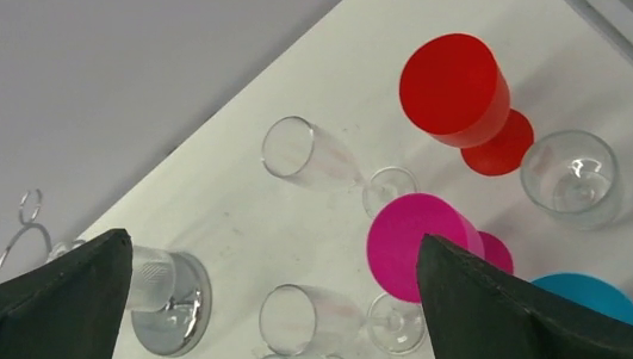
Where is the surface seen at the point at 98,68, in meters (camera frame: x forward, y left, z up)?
(0.638, 0.278, 0.141)

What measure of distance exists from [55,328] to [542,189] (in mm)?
407

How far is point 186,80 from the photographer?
2.379ft

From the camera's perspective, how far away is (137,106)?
2.373ft

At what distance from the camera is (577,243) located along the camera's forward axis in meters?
0.498

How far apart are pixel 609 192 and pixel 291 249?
0.376 metres

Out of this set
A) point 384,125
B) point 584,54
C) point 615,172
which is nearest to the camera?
point 615,172

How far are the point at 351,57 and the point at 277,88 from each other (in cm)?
11.9

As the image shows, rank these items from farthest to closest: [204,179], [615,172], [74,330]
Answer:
[204,179] > [615,172] > [74,330]

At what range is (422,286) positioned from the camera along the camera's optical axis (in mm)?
144

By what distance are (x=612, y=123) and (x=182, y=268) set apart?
551 mm

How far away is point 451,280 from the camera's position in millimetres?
121

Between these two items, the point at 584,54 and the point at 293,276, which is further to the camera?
the point at 293,276

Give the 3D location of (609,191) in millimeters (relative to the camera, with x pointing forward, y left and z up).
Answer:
(390, -213, -9)

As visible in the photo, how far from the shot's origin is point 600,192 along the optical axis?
42.8cm

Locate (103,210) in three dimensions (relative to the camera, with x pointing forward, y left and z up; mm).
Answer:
(885, 375, -55)

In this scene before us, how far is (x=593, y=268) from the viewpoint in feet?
1.595

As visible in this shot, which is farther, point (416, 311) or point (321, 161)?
point (416, 311)

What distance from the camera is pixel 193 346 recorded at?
708mm

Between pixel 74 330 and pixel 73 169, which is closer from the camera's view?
pixel 74 330

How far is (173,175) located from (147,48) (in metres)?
0.230

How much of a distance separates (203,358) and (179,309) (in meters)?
0.075

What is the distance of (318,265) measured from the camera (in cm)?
63.6
